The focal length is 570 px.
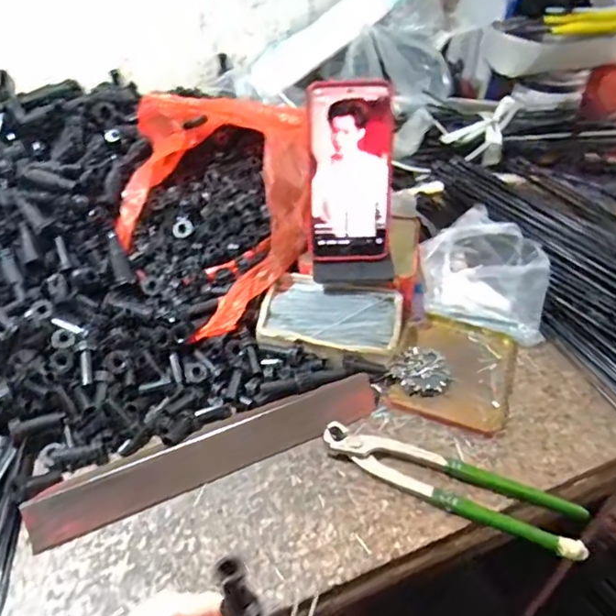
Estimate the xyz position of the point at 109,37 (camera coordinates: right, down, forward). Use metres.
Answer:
(-0.262, -0.358, 0.736)

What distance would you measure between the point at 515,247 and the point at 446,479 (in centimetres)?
24.6

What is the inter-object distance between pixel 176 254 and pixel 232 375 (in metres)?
0.15

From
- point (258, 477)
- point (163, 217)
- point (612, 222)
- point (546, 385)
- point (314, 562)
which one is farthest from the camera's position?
point (612, 222)

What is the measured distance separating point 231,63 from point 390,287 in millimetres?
468

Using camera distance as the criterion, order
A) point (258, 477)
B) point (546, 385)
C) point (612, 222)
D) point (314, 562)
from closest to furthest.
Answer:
point (314, 562) < point (258, 477) < point (546, 385) < point (612, 222)

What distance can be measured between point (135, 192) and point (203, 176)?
10.8cm

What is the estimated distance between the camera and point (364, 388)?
0.51m

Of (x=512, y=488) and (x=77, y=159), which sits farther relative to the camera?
(x=77, y=159)

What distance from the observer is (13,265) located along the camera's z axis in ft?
1.78

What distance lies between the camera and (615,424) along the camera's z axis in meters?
0.52

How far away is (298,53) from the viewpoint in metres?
0.78

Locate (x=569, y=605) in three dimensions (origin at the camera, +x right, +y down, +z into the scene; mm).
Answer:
(254, 288, 579)

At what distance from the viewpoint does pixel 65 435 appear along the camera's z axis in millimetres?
480

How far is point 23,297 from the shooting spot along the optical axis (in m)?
0.53

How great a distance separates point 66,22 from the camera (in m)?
0.72

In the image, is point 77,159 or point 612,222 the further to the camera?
point 612,222

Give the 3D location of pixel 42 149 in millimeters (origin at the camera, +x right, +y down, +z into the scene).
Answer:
(-310, -185, 653)

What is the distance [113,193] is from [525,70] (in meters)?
0.57

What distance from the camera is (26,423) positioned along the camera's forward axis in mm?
459

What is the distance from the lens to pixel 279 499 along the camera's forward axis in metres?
0.45

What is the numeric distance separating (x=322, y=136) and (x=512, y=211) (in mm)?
270
